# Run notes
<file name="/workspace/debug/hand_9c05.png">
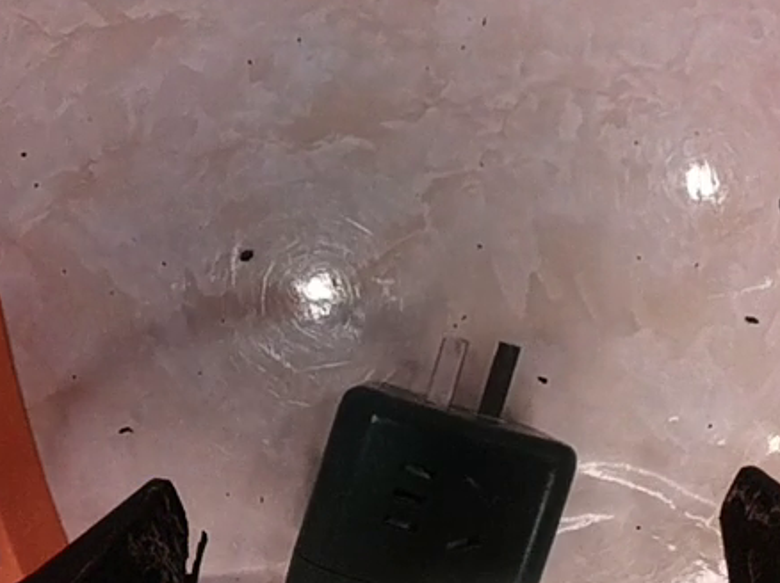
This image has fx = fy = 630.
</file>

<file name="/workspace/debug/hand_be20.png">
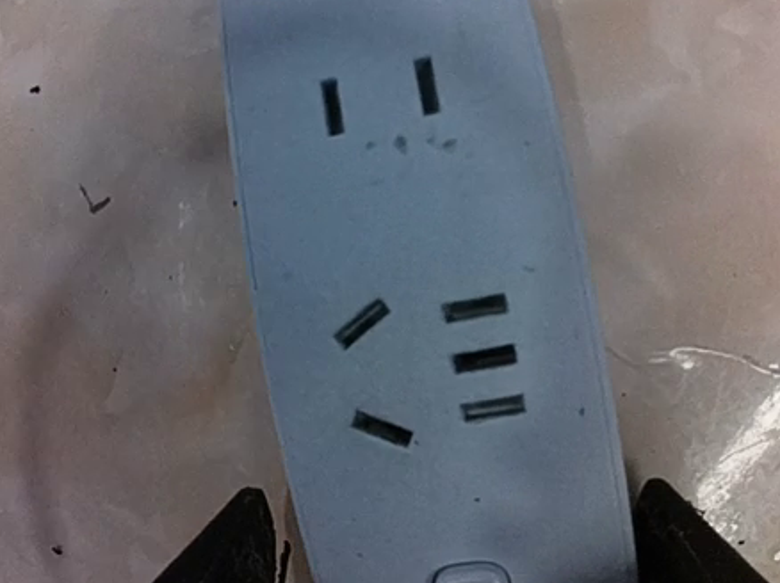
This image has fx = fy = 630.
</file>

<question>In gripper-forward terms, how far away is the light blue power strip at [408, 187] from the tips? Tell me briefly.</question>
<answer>That'd be 0.4 in.</answer>
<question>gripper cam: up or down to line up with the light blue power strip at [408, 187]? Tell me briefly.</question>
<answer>Up, in the image.</answer>
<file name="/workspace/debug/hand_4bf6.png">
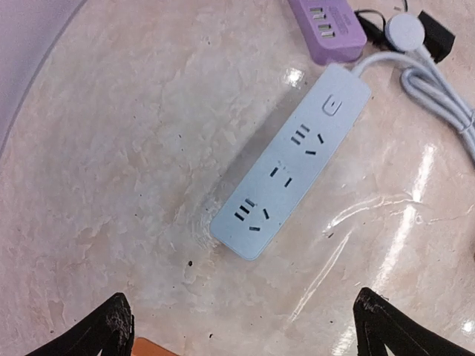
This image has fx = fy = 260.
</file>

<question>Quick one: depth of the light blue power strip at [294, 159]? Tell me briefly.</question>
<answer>Close to 7.6 in.</answer>
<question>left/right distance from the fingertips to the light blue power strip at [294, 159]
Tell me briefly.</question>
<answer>About 1.6 in to the right, I think.</answer>
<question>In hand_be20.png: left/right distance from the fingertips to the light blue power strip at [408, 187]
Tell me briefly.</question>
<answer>Around 0.2 in to the left.</answer>
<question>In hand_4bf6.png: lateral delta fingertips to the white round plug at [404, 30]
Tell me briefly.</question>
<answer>Should be 6.1 in to the right.</answer>
